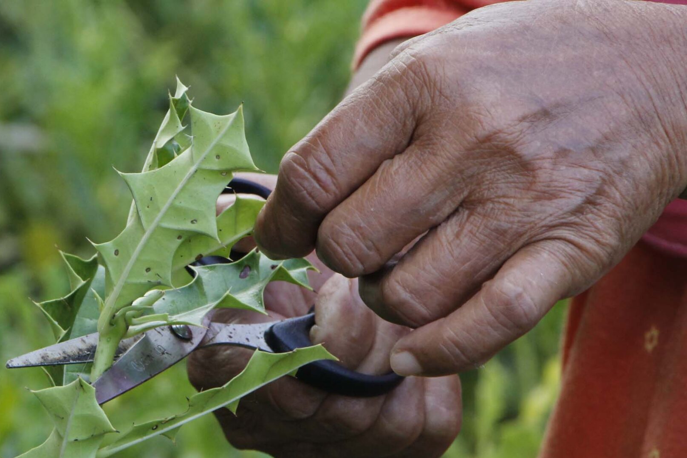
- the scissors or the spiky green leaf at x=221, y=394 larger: the scissors
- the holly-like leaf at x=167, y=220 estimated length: 0.089 meters
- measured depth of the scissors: 0.568 meters
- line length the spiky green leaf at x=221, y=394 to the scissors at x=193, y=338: 0.056 meters
